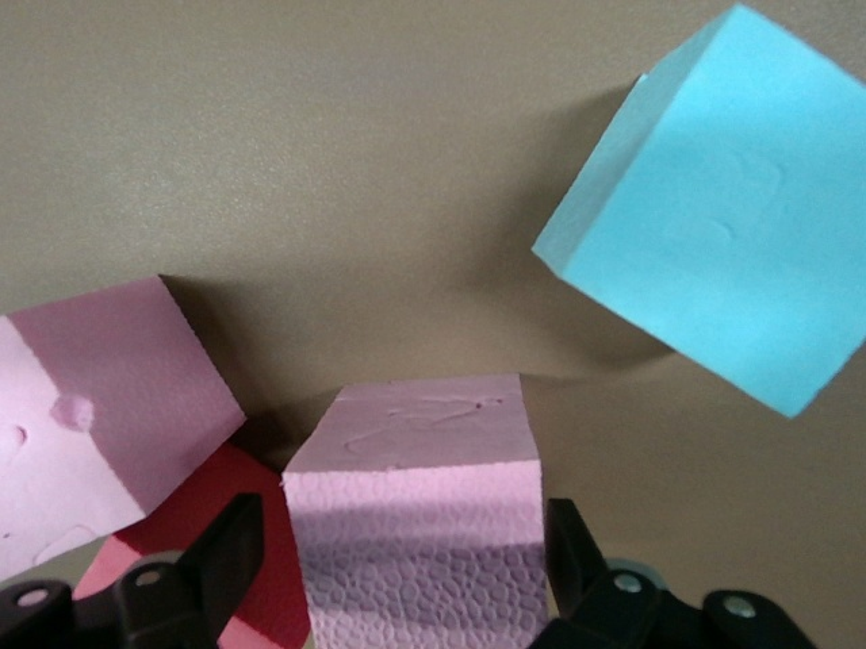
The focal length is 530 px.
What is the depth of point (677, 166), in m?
0.10
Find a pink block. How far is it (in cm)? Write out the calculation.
Pixel: (421, 514)
Edges: (292, 525), (543, 510)
Size in pixels = √((543 − 292)² + (525 − 510)²) = 251 px
Actual size ≈ 5.9 cm
Distance = focal length × actual size / size in pixels = 530 × 5.9 / 251 = 12.5 cm
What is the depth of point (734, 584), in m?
0.19
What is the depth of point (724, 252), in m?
0.10
